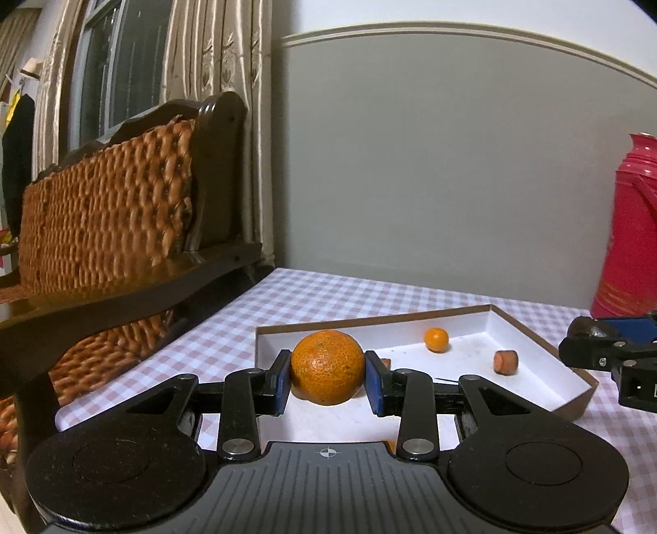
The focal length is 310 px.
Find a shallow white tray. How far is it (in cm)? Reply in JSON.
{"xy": [546, 372], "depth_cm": 28.8}
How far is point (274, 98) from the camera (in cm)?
60.9
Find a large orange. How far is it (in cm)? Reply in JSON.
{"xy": [327, 366], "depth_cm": 12.8}
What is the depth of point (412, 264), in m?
0.620
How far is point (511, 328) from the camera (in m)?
0.357
